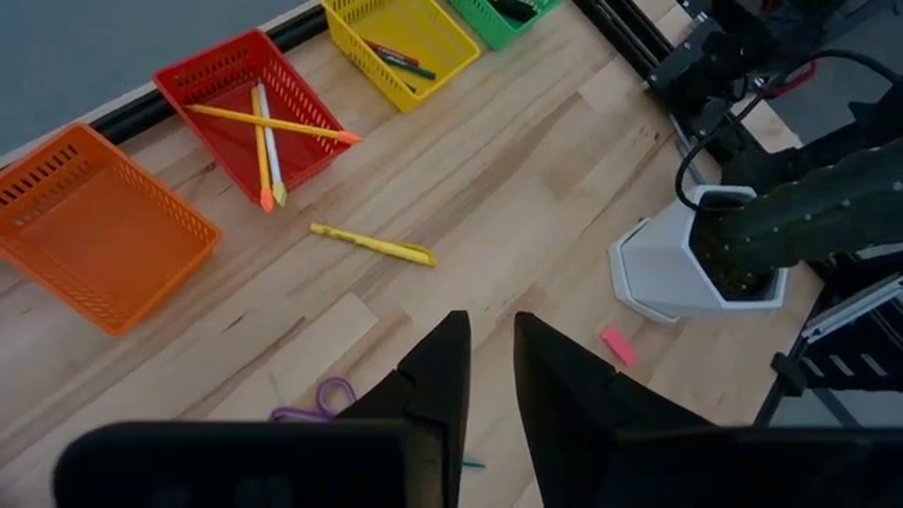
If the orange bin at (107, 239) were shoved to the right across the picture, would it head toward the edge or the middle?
the middle
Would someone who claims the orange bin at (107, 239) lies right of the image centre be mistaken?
yes
